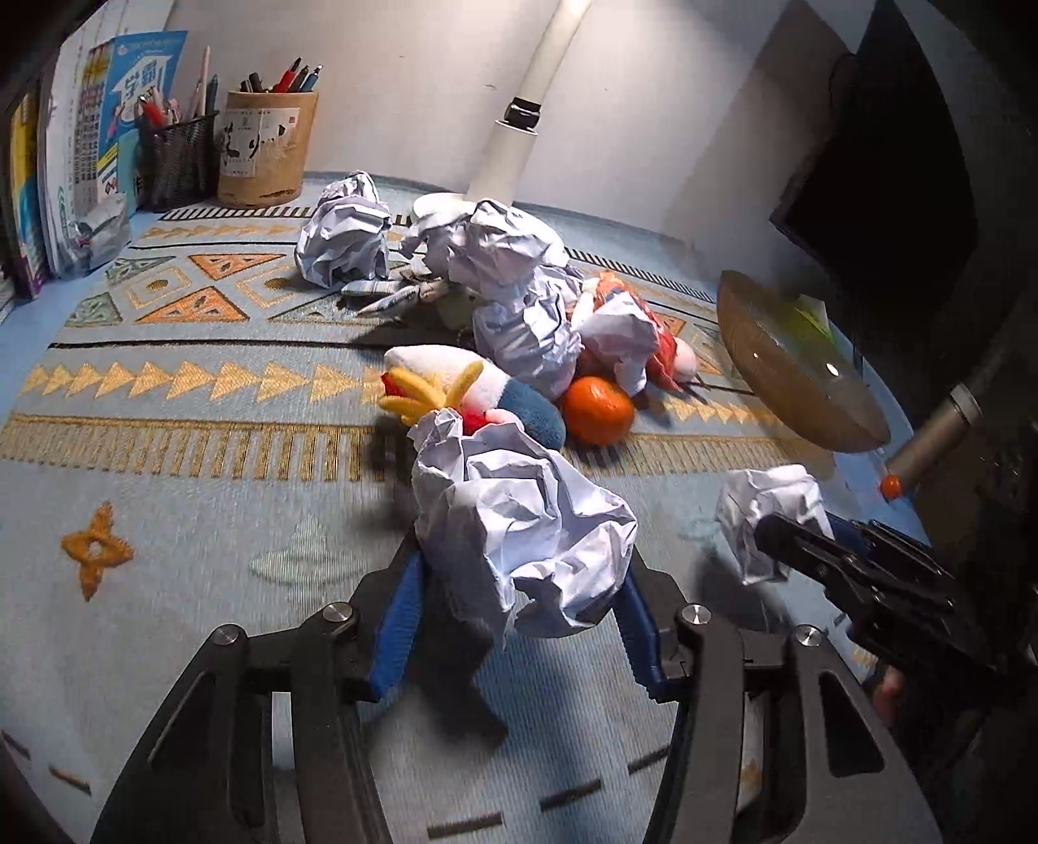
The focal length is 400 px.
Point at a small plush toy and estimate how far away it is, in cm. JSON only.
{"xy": [423, 379], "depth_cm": 14.7}
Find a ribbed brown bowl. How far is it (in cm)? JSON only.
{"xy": [787, 361], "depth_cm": 26.9}
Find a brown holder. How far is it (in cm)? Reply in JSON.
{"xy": [265, 177], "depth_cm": 26.3}
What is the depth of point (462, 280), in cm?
18.5
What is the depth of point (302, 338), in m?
0.200
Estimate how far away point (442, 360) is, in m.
0.153
